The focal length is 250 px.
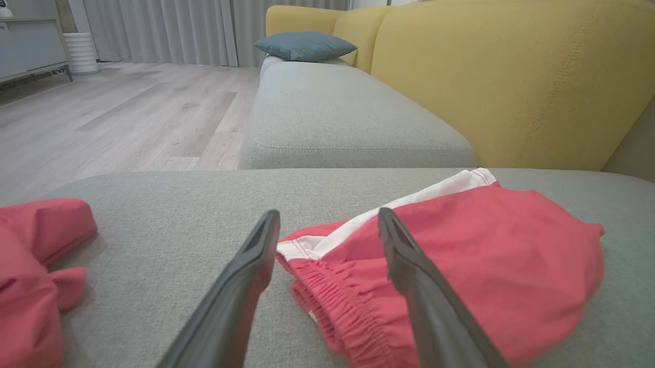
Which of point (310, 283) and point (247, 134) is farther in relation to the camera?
point (247, 134)

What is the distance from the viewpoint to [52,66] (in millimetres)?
1886

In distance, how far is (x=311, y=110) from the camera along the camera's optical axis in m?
0.610

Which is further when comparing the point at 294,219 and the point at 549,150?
the point at 549,150

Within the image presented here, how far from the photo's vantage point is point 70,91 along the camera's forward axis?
1816mm

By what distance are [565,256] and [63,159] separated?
5.110 ft

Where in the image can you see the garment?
(461,255)

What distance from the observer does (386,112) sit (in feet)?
2.105

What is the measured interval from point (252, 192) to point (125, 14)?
12.762ft

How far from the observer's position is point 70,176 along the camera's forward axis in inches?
35.90

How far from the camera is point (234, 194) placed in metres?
0.289

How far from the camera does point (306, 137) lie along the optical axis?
1.717 feet

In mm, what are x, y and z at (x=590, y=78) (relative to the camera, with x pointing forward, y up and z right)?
(449, 223, 503)

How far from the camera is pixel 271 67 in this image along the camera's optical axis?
1203 mm

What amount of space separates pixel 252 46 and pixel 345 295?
12.064ft

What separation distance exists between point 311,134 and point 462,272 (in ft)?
1.431

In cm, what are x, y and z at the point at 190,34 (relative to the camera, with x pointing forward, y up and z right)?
(292.2, 193.3, -165.1)
